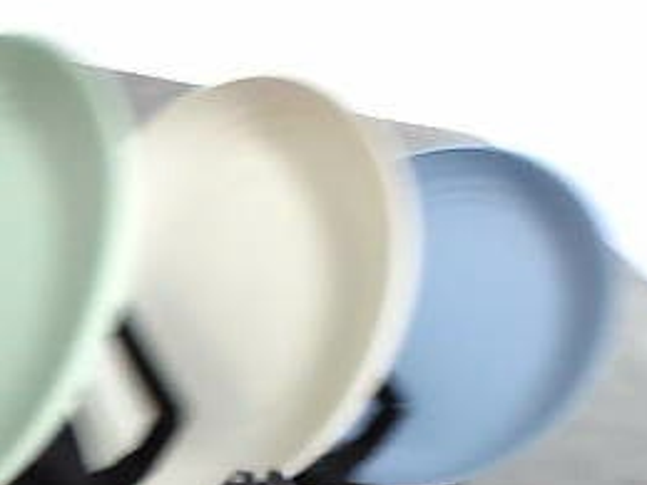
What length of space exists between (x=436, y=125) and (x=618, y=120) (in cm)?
23.3

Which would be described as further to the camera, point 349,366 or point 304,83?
point 304,83

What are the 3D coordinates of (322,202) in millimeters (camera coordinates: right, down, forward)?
(-1, -17, 474)

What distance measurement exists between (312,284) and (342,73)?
1.882 ft

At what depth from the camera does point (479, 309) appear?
0.585 m

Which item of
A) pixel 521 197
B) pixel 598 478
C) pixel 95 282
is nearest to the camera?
pixel 95 282

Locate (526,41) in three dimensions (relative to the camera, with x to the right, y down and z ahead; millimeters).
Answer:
(190, -189, 1084)

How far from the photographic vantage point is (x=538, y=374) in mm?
551

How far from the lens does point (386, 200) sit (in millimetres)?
439

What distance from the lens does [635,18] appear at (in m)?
1.129

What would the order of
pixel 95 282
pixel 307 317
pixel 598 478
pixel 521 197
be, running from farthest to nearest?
pixel 598 478 > pixel 521 197 > pixel 307 317 > pixel 95 282

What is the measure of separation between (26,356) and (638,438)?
0.546m

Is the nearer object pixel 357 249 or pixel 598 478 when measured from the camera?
pixel 357 249

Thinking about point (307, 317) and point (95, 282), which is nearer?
point (95, 282)

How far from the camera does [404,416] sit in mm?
538

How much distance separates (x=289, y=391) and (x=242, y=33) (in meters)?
0.542

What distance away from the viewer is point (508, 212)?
605 mm

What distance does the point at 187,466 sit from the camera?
18.34 inches

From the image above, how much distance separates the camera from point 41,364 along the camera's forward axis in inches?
14.55

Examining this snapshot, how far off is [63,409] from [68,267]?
0.054m

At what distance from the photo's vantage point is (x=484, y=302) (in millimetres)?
586

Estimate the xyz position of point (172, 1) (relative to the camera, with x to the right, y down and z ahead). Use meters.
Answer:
(-0.118, -0.189, 0.885)

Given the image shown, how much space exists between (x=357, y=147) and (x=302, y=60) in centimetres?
54.0
